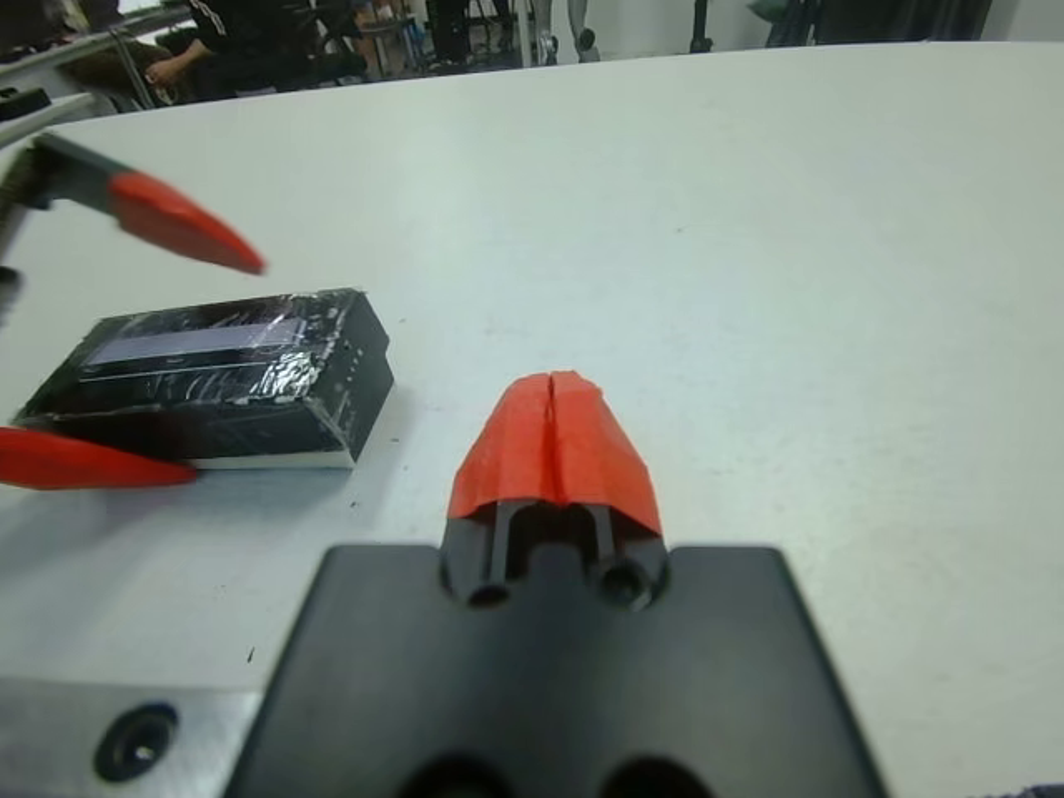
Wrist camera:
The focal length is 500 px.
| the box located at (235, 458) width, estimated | 2.1 inches |
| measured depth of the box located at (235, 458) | 5.9 inches |
